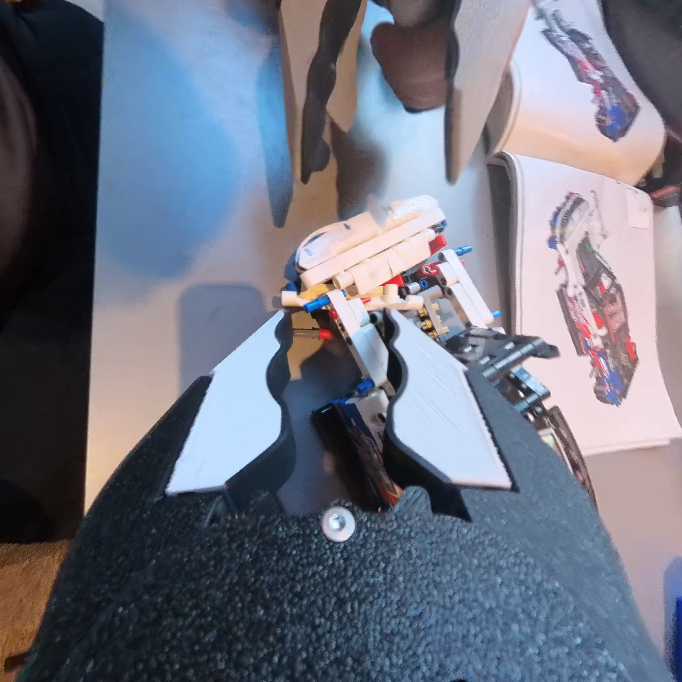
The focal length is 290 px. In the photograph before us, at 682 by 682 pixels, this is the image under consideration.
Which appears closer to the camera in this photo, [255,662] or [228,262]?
[255,662]

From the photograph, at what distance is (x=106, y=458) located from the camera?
143mm

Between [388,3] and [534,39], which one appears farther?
[534,39]

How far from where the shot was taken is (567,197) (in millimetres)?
254

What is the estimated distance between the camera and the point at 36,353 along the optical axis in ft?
0.679

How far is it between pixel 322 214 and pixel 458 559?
200mm

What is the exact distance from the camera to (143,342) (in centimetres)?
15.6

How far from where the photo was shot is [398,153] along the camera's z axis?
0.229 meters

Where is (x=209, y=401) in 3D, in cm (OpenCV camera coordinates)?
(-3.8, 1.7, 8.2)

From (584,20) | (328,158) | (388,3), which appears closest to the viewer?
(388,3)

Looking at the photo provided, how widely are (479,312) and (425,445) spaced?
0.128 meters

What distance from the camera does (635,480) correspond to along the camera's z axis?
259mm

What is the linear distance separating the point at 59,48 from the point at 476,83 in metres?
0.375

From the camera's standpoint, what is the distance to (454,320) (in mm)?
181

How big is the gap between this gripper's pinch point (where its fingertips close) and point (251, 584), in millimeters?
121

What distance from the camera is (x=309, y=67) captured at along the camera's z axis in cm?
10.8

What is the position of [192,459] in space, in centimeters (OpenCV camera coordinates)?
(-3.5, 2.8, 6.7)

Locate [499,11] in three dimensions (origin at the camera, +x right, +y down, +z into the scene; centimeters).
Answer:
(5.0, -10.3, 8.9)

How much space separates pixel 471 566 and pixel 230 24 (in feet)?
1.029

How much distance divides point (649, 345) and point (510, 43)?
1.114 feet

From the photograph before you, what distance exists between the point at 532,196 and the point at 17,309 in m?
0.404

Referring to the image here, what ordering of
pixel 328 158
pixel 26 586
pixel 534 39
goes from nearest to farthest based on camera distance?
pixel 328 158, pixel 534 39, pixel 26 586

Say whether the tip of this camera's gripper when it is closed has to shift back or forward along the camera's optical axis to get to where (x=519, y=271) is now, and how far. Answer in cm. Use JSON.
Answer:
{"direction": "forward", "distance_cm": 7.8}

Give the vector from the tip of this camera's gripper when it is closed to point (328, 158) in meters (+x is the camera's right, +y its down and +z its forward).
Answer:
(-0.008, -0.119, 0.056)

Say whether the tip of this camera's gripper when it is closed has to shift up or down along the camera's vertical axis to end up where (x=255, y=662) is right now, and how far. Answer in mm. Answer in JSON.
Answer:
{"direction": "down", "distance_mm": 56}

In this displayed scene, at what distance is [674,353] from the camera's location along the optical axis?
1.003ft
